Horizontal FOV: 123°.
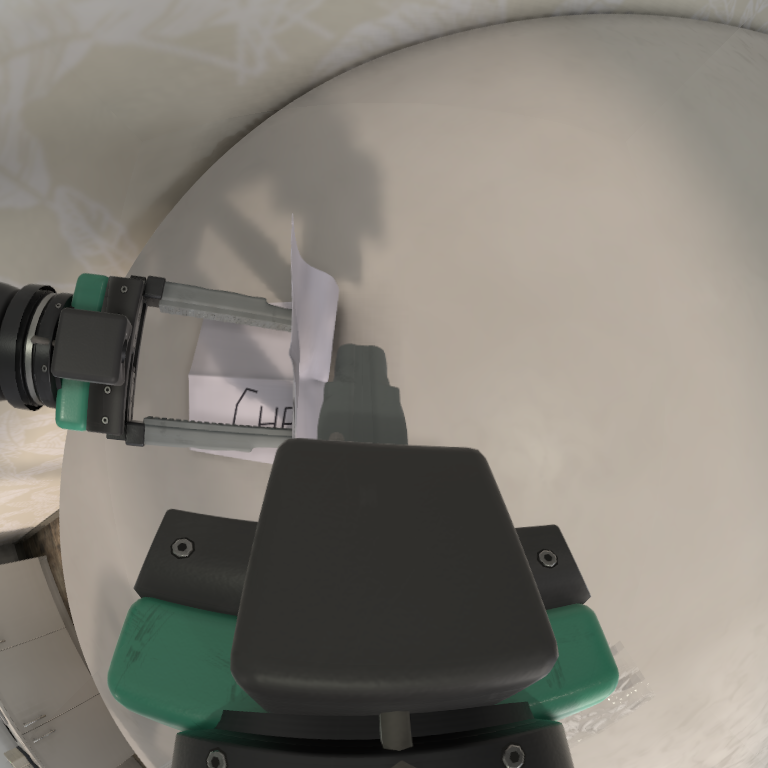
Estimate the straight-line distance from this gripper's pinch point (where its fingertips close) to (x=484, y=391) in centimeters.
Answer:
8.2

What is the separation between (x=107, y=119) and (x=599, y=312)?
1.437 ft

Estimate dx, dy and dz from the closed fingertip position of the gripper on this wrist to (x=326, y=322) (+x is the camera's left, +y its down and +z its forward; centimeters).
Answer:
(2.0, -2.3, 2.5)

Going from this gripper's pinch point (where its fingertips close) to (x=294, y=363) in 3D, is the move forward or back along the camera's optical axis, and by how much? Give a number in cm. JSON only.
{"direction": "back", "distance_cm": 3.6}

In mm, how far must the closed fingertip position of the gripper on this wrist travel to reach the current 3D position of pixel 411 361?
56

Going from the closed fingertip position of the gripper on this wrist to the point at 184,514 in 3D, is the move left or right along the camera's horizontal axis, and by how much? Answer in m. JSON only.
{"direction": "left", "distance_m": 0.027}

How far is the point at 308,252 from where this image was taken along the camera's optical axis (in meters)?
0.241

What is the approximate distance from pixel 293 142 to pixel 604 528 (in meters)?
0.382

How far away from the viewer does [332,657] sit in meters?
0.024

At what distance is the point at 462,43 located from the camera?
245 mm

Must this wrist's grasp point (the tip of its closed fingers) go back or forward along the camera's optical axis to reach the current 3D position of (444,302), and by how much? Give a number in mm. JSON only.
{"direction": "forward", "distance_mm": 49}

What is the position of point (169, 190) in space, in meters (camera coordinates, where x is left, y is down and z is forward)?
(0.245, -0.221, 0.316)

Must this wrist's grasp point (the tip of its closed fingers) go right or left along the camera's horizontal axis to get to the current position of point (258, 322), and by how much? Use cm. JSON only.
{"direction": "left", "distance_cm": 6.3}

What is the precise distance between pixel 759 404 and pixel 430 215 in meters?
0.288

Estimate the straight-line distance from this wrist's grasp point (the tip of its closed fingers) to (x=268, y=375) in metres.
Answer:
0.090

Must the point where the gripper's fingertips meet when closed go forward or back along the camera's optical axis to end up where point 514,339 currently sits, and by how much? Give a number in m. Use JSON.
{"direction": "forward", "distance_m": 0.038}

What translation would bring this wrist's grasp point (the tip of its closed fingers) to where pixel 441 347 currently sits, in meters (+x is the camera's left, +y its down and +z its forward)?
(-0.046, -0.011, 0.046)

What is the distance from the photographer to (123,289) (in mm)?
146

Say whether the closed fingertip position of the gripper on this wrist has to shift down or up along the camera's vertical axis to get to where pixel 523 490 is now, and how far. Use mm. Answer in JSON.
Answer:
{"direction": "down", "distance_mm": 74}

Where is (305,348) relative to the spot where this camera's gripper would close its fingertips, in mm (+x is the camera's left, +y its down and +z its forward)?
(29, -7, 12)
